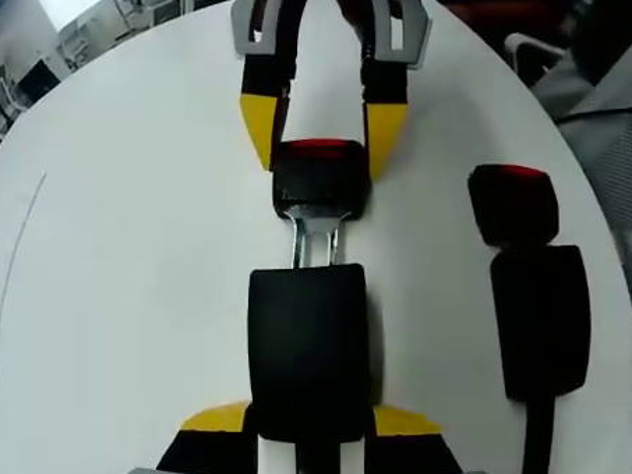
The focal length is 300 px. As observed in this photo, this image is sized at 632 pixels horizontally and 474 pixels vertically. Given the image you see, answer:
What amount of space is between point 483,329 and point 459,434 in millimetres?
55

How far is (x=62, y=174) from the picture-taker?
0.762 feet

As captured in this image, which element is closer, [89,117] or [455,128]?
[455,128]

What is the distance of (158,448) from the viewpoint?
0.379 ft

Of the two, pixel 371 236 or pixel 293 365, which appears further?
pixel 371 236

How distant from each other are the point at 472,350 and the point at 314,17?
411 mm

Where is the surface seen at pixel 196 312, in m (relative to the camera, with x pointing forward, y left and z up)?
(0.150, 0.066, -0.041)

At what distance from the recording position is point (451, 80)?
8.75 inches

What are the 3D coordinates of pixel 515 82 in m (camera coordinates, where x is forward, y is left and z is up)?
(0.222, -0.204, 0.162)

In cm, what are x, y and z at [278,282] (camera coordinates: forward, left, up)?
(11.4, 1.5, -1.8)

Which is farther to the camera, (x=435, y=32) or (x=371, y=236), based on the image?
(x=435, y=32)

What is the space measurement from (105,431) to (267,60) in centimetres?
23.7

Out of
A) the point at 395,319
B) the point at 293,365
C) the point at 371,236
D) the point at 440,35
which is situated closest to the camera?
the point at 293,365

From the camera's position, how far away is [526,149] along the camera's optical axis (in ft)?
0.594

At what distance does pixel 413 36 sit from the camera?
0.115m

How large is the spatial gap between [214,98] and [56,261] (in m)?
0.202

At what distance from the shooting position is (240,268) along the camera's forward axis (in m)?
0.160

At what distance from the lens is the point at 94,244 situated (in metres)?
0.181

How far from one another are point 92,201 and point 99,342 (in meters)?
0.126

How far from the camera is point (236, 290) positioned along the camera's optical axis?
154 millimetres

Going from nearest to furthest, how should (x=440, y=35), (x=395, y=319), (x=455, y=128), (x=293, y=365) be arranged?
(x=293, y=365)
(x=395, y=319)
(x=455, y=128)
(x=440, y=35)

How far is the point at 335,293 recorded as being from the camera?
110 mm

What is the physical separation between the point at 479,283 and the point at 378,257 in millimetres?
58
